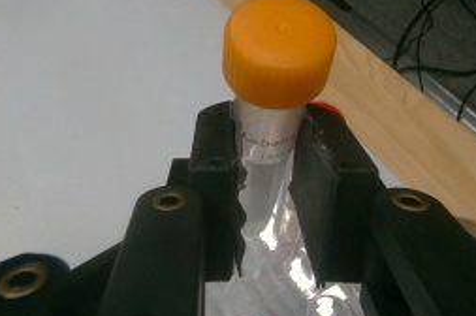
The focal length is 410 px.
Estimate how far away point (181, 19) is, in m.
0.390
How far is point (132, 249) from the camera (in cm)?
6.0
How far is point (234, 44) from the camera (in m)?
0.064
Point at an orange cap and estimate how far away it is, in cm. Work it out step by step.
Position in the image: (279, 40)
Edges: (223, 47), (332, 55)
Apparent span = sqrt((332 - 223)**2 + (55 - 47)**2) = 109 px
True span ~ 1.7 cm
Distance from the camera = focal length * true span / apparent span = 410 * 1.7 / 109 = 6.4 cm
